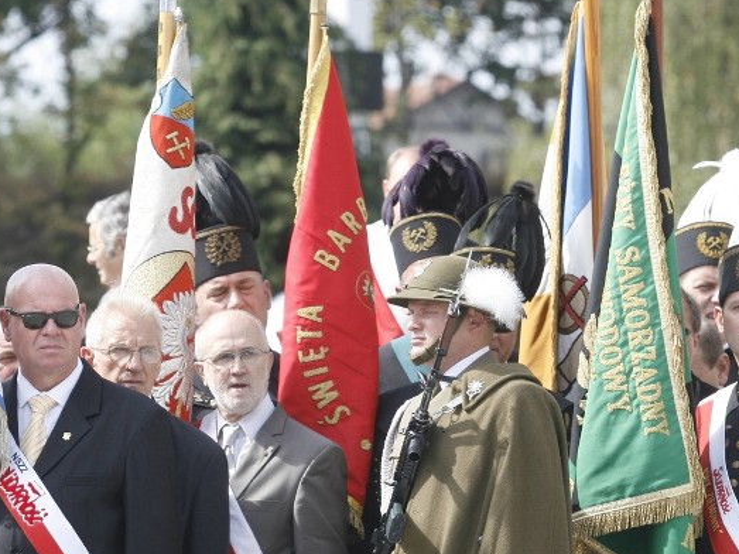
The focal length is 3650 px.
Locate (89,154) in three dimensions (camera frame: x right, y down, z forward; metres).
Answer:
(-5.15, -2.25, 67.26)

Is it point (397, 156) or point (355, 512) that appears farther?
point (397, 156)

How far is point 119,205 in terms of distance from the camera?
1417 centimetres

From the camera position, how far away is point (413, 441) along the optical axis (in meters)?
10.4

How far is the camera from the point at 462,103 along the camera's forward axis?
71024 millimetres

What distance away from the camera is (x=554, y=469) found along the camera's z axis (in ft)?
33.8

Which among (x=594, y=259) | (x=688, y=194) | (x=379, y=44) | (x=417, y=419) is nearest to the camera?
(x=417, y=419)

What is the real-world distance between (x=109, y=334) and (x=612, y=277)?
164 centimetres

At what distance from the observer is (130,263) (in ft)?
42.0

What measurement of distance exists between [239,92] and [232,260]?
27.6 meters

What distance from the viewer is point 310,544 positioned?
35.5ft

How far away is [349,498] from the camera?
38.8 feet

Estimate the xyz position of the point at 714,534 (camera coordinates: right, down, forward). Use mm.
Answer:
(1060, 793, 11195)

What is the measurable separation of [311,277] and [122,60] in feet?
170

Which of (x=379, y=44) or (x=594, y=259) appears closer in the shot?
(x=594, y=259)

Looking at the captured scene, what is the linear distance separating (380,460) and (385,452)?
2.42 feet

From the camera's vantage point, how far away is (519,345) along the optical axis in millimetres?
13088

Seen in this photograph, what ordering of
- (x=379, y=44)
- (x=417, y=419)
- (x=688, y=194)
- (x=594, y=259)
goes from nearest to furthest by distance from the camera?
(x=417, y=419) < (x=594, y=259) < (x=688, y=194) < (x=379, y=44)

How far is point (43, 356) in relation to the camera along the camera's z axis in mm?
10562

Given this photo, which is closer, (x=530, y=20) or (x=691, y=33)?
(x=691, y=33)

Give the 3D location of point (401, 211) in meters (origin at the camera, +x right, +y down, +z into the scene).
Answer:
(0.12, -0.24, 13.32)

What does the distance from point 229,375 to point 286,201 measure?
91.5 feet

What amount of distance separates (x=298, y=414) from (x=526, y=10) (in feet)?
182
